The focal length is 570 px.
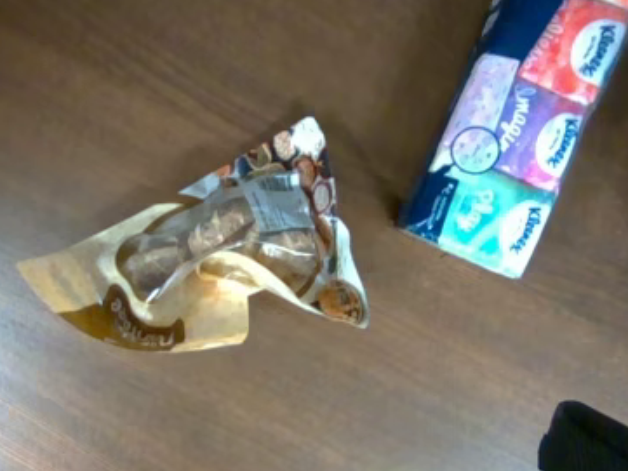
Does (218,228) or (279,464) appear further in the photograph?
(279,464)

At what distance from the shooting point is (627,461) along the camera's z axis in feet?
0.246

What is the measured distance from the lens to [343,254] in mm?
345

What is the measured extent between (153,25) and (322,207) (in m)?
0.171

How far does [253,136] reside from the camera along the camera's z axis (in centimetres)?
38.4

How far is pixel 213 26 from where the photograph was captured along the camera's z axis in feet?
1.243

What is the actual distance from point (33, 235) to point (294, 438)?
23.5cm

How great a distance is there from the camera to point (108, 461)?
397mm

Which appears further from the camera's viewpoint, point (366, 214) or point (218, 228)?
point (366, 214)

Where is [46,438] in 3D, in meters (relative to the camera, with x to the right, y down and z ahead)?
(-0.196, 0.149, 0.394)

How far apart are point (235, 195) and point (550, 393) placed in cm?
25.4

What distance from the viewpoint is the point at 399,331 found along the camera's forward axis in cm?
39.6

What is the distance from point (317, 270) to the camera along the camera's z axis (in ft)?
1.124

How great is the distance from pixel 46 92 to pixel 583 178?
370 mm

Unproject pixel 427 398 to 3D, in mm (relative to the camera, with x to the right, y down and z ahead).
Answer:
(77, 113, 399)

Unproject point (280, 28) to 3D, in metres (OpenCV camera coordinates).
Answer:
(-0.023, -0.139, 0.380)

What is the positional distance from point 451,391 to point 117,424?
0.780 ft

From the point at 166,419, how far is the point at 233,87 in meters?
0.239

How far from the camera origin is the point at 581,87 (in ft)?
1.091

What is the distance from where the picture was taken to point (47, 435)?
0.394 m

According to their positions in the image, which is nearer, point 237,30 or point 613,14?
point 613,14
